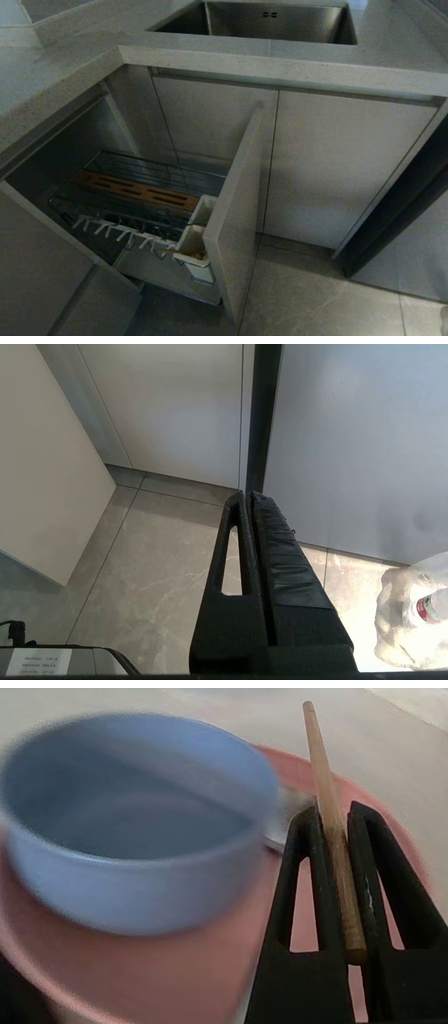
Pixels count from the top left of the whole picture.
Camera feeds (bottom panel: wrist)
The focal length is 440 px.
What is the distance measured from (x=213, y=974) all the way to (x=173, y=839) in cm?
8.0

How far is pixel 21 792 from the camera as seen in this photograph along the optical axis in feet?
0.634

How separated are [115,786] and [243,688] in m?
0.223

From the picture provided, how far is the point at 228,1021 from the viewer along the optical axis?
0.570 ft

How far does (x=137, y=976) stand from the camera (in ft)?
0.598

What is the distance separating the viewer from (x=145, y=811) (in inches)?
9.74

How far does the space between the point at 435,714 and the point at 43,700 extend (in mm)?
357

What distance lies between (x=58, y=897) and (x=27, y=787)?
0.057m

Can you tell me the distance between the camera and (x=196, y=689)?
39.6 cm

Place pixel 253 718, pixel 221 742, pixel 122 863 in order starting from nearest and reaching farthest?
pixel 122 863, pixel 221 742, pixel 253 718

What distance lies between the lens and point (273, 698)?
408mm

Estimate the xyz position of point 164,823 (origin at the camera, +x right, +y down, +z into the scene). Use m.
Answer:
(-0.031, -0.018, 0.244)

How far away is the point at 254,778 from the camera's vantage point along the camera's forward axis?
22.1 cm

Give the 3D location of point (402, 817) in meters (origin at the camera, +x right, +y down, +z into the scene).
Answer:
(0.118, -0.026, 0.273)

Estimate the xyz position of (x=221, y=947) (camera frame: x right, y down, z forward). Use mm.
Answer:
(0, 41, 198)

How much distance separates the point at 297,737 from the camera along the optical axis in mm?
352

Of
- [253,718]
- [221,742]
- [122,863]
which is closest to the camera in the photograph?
[122,863]

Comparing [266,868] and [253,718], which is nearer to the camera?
[266,868]

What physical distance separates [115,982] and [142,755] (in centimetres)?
11.7

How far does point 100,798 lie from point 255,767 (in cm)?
8.2

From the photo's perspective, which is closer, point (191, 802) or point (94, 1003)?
point (94, 1003)

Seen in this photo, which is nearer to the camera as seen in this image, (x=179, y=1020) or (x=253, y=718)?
(x=179, y=1020)

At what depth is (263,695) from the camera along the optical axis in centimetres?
40.7
